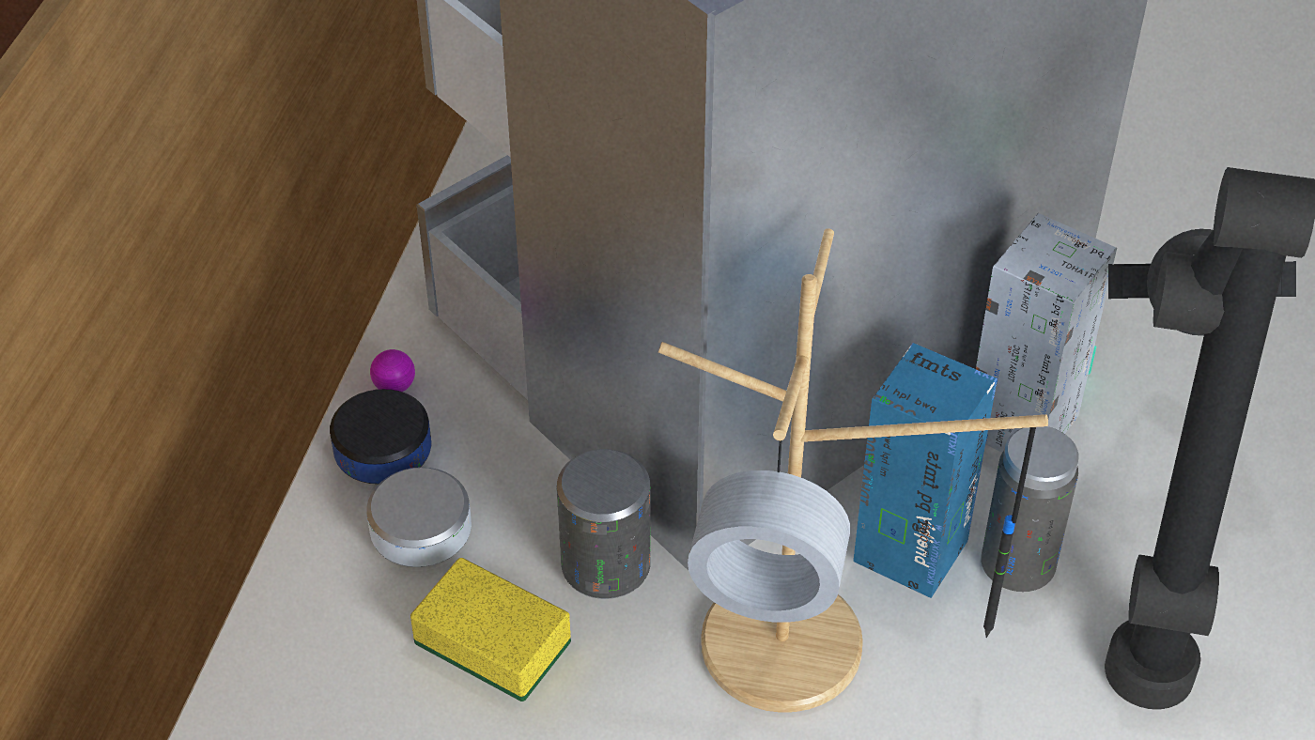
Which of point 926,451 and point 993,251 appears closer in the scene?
point 926,451

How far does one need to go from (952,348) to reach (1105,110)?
0.237 m

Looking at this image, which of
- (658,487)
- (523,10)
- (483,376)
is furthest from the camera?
(483,376)

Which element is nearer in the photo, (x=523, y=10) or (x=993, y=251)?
(x=523, y=10)

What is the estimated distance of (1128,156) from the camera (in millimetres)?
2047

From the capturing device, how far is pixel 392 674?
5.360 ft

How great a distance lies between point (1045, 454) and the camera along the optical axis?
159.5 cm

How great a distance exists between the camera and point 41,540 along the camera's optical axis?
5.514 feet

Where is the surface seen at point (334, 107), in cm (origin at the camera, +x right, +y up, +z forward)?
(-34.0, 27.7, 217.0)

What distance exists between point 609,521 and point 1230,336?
49.2 cm

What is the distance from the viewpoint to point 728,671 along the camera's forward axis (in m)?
1.619

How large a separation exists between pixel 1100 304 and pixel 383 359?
0.618m

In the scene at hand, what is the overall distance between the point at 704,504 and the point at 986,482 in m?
0.465

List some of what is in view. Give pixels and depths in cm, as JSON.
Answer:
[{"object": "can", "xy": [604, 523], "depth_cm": 160.5}, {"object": "box", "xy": [1044, 323], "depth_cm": 165.5}]

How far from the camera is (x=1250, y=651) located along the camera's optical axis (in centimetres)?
164.8

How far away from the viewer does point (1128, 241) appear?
1965 mm

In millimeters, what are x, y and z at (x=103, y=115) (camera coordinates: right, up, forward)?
(-443, 204, 1649)

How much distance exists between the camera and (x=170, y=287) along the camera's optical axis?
6.036ft
